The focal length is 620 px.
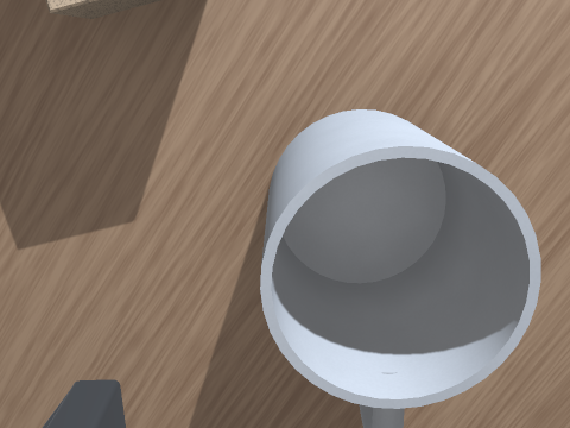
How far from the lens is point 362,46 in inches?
9.44

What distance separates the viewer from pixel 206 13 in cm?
23.6

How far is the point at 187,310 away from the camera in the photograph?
0.882 feet

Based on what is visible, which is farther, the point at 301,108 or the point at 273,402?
the point at 273,402

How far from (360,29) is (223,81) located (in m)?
0.057

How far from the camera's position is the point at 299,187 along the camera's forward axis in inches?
6.45

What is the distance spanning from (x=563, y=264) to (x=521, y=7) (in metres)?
0.107

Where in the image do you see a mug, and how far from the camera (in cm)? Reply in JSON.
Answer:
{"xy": [393, 264], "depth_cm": 25.9}

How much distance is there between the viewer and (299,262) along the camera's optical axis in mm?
256

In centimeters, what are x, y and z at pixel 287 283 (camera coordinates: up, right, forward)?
(-2.4, 0.1, 21.5)

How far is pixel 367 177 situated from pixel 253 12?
0.257 ft

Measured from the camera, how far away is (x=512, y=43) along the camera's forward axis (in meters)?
0.240

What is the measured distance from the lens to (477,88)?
0.801ft

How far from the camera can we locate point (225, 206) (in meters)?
0.257

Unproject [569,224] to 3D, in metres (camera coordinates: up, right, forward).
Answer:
(-0.004, 0.119, 0.259)

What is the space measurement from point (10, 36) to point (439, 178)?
178mm
